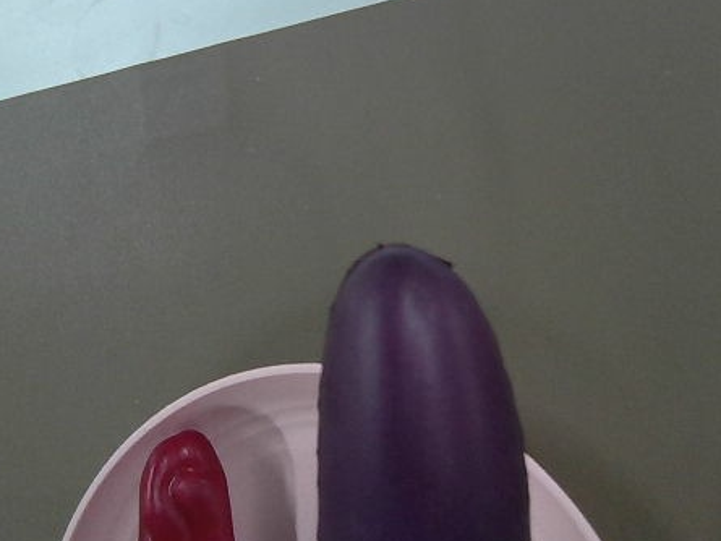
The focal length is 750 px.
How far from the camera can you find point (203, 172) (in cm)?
29.3

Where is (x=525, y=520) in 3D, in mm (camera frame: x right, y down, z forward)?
(31, 48, 145)

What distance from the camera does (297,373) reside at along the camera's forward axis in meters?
0.24

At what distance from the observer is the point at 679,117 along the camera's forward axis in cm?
23.7

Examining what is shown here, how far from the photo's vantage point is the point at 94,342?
0.30 metres

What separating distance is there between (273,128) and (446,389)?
0.563ft

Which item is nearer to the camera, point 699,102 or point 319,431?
point 319,431

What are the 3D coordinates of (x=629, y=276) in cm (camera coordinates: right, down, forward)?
(8.5, 0.2, 23.8)

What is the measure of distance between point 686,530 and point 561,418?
1.86 inches

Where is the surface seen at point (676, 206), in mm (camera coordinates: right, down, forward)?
(99, -20, 235)

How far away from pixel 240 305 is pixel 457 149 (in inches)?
3.88

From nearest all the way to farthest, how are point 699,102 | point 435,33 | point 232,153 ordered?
point 699,102 → point 435,33 → point 232,153

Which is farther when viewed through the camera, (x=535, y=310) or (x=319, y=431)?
(x=535, y=310)

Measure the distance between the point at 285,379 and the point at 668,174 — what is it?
139 mm

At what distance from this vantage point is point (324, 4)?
38.2 centimetres

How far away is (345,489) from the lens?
0.14 m

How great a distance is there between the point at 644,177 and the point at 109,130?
20.8 centimetres

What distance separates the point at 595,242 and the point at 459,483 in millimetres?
133

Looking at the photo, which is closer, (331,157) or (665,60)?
(665,60)

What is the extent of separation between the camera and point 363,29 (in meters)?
0.28

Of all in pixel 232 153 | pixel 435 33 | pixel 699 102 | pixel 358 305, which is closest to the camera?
pixel 358 305

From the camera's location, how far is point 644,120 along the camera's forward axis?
0.24 metres

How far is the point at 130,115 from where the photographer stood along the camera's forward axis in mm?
306
